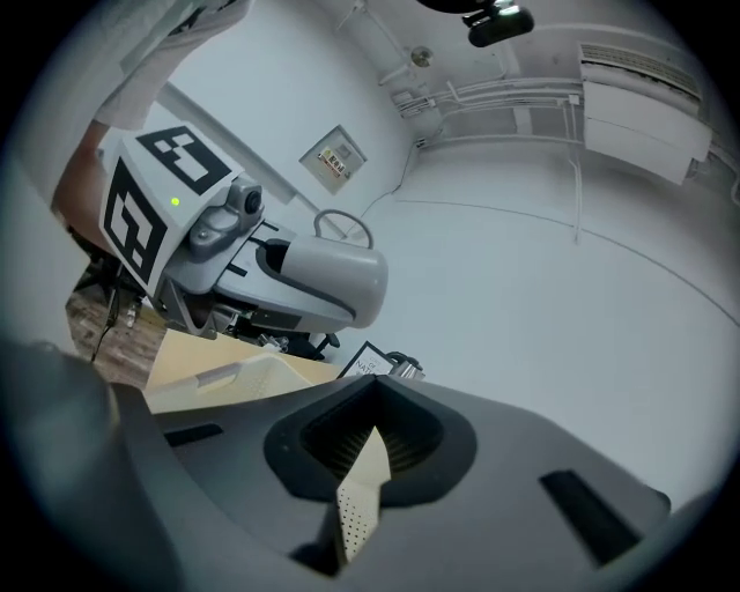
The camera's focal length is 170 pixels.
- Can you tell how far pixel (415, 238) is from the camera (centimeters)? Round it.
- 127 centimeters
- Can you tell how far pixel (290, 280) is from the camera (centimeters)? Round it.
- 12 centimeters
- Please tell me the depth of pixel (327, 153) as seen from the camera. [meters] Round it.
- 1.23 meters
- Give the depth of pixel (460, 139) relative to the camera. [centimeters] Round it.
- 130 centimeters
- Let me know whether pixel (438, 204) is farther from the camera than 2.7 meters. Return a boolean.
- false
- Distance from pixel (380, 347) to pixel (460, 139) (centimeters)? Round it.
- 207 centimeters
